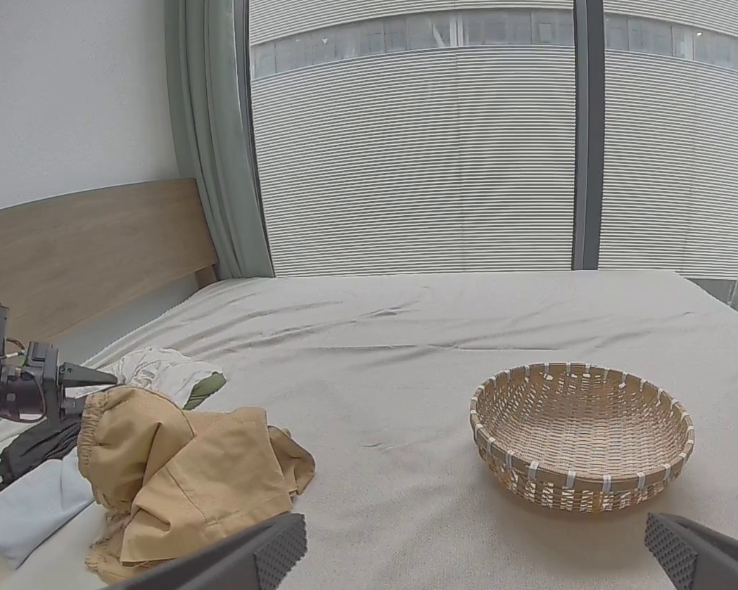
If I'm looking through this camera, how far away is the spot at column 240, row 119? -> Roughly 1.5 m
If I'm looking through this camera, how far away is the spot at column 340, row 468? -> Roughly 0.5 m
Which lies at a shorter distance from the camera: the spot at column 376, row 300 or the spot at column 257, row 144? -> The spot at column 376, row 300
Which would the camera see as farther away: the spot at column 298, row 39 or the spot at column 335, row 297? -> The spot at column 298, row 39
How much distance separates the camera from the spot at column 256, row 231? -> Roughly 1.6 m
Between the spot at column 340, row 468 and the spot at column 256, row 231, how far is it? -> Roughly 1.3 m
